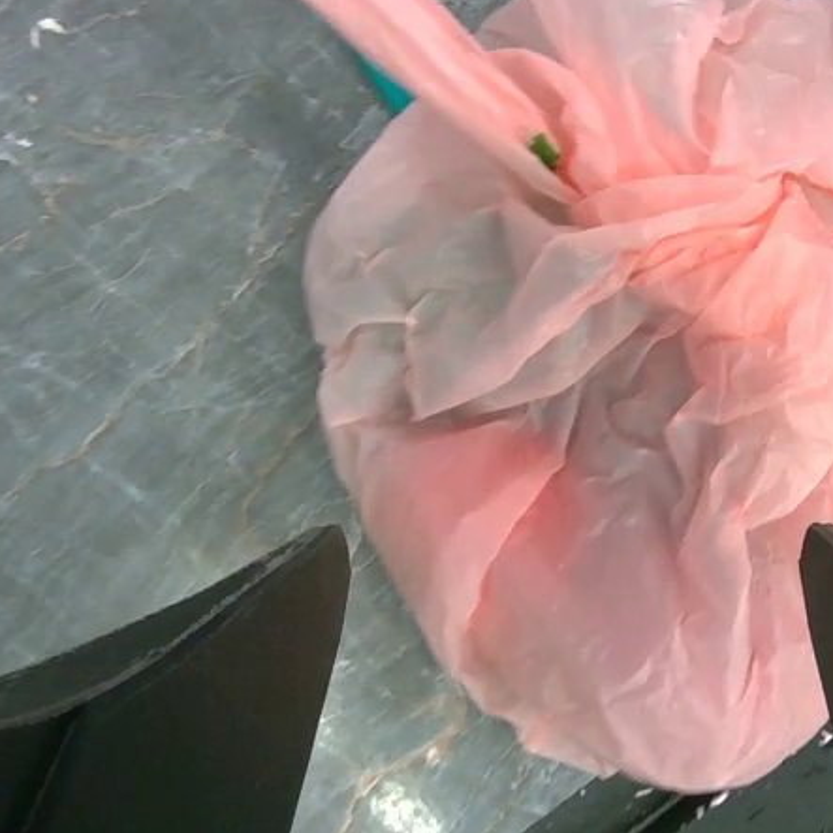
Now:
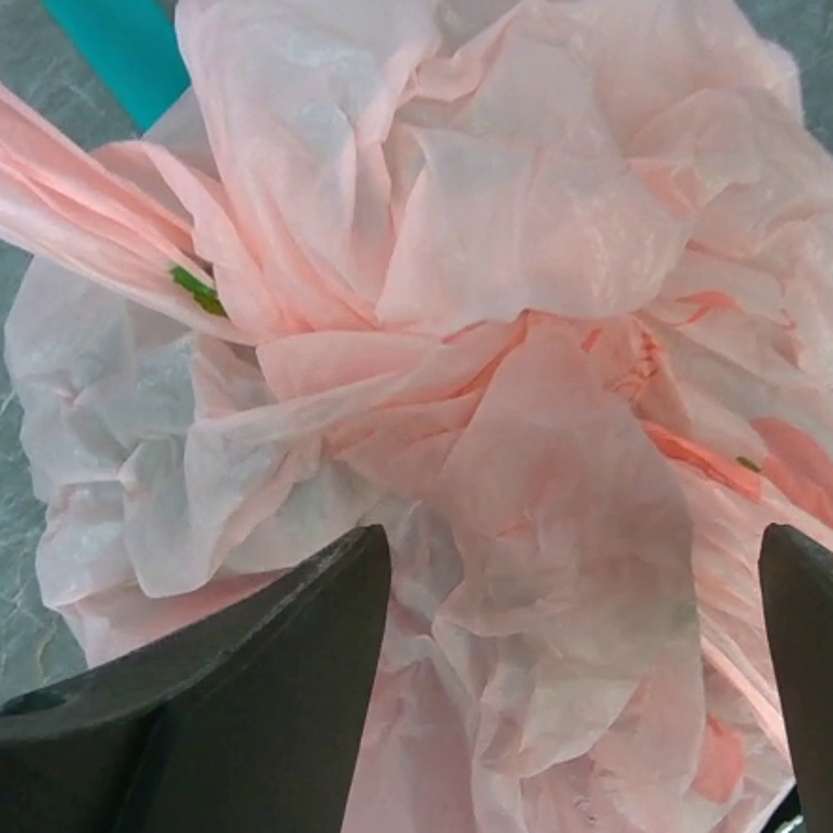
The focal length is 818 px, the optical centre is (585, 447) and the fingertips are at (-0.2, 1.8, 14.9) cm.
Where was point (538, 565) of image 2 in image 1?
[781, 358]
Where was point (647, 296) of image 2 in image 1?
out of view
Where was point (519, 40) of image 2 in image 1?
[782, 10]
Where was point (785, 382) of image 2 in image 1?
out of view
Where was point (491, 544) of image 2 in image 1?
[745, 344]
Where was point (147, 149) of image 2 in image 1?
[529, 54]
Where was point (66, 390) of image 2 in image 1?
[365, 252]
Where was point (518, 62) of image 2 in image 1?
[777, 23]
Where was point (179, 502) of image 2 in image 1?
[476, 325]
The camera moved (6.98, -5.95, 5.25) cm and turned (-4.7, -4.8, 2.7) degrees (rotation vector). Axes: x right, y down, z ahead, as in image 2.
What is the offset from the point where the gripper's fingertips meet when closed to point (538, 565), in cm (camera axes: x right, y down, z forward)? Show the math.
Same point in image 1: (781, 358)
Lens distortion: small
Without the rotation = (781, 358) rotated by (4.7, 4.8, -2.7) degrees = (852, 275)
Disparity in x = 852 − 538 = 314 px
Pixels from centre = 852 − 585 = 267 px
Depth = (focal length × move right − pixels from centre × move ahead) ÷ disparity = (818 × 6.98 − 267 × 5.25) ÷ 314 = (5709.64 − 1401.75) ÷ 314 = 4307.89 ÷ 314 = 13.7 cm
Right of the camera = (x − centre x) × depth ÷ focal length = (538 − 585) × 13.7 ÷ 818 = -0.8 cm
Down from the camera = (y − centre y) × depth ÷ focal length = (565 − 447) × 13.7 ÷ 818 = 2.0 cm
From the fingertips = (right, down, depth) − fingertips = (-0.8, 2.0, 13.7) − (-0.2, 1.8, 14.9) = (-0.6, 0.2, -1.2) cm
Would closing now pinch that exact spot? yes
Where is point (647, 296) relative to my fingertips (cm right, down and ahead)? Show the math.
Same point in image 1: out of view, so can't triangulate
Depth by eye ≈ 13.5 cm
Right of the camera = (x − centre x) × depth ÷ focal length = (647 − 585) × 13.5 ÷ 818 = 1.0 cm
Down from the camera = (y − centre y) × depth ÷ focal length = (296 − 447) × 13.5 ÷ 818 = -2.5 cm
From the fingertips = (right, down, depth) − fingertips = (1.0, -2.5, 13.5) − (-0.2, 1.8, 14.9) = (1.2, -4.3, -1.4) cm
Would closing now pinch that exact spot? no
